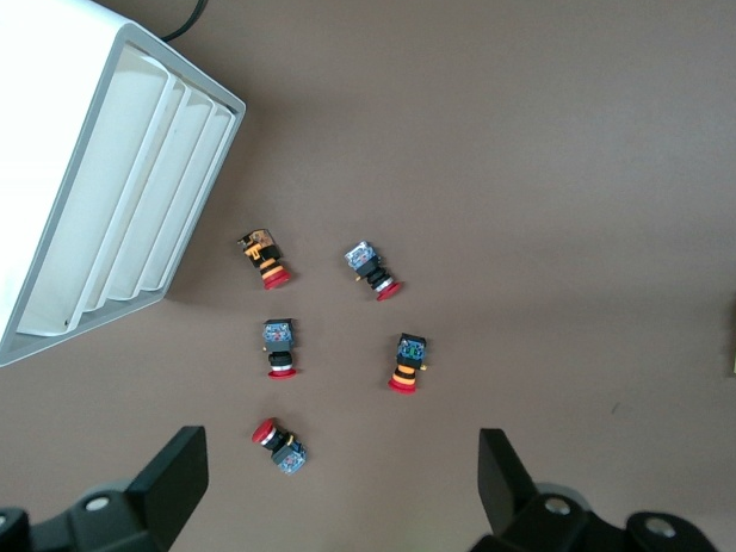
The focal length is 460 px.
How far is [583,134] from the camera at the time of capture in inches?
23.31

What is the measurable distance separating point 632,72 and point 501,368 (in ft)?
1.377

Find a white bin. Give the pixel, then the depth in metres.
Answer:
[117,180], 0.397 metres

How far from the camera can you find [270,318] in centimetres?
64.2

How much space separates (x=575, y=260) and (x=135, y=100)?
0.540 meters

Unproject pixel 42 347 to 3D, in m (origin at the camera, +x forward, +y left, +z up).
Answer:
(0.407, 0.289, -0.064)

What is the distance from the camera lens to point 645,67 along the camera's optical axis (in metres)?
0.578

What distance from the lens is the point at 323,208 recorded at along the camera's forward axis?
2.023ft

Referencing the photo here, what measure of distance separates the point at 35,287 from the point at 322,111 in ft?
1.249

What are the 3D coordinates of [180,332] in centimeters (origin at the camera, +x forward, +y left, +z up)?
(64.9, 26.3, -7.9)

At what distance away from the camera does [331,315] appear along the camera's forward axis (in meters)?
0.638

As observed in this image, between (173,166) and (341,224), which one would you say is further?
(341,224)

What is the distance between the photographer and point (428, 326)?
63.5cm

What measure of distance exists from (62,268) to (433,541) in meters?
0.615

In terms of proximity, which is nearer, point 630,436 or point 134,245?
point 134,245

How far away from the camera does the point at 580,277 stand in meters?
0.619

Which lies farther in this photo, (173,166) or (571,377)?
(571,377)

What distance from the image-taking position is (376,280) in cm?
60.4
